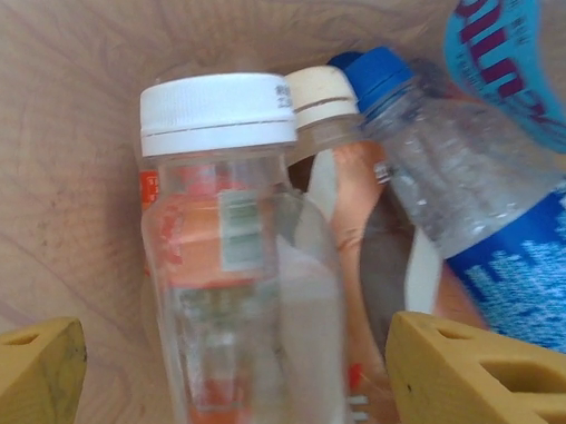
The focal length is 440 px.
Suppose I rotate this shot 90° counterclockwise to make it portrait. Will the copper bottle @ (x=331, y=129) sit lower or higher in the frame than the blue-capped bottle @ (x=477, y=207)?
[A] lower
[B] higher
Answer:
A
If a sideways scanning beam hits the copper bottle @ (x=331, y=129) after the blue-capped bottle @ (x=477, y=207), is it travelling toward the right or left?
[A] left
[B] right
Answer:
A
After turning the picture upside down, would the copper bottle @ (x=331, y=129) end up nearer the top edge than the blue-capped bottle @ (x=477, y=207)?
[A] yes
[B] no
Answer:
B
